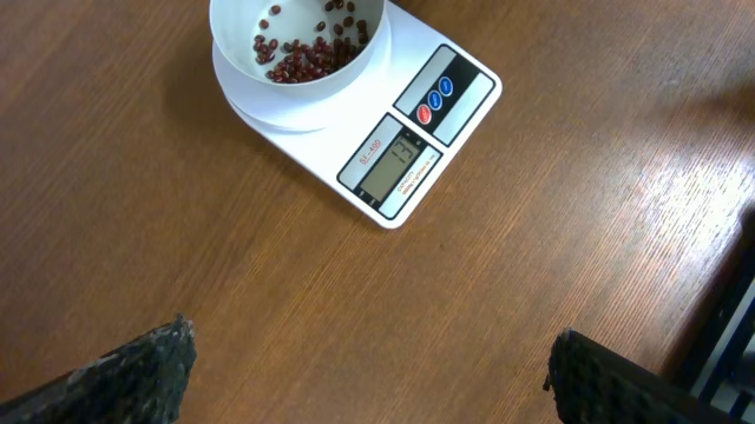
What left-right and up-down translation of the end effector aligns it with the blue MODE button @ (446, 84), leaving depth alone in cm? Don't use digits.
Right by five centimetres and up by three centimetres
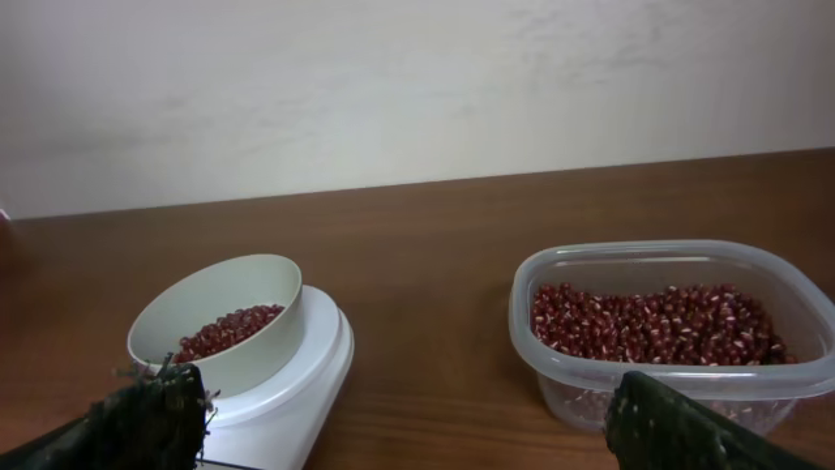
What left-right and up-down translation of the end effector aligns it with the scale @ (265, 426), leaving depth alone in cm? Don't use digits.
Left by ten centimetres and down by sixteen centimetres
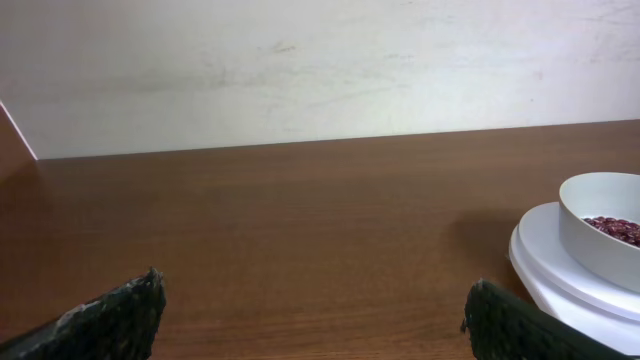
What left-right and up-down translation of the end effector aligns it with the white digital scale @ (594, 305), leaving depth alone in cm? Don't use digits.
Right by twenty-one centimetres and down by twelve centimetres
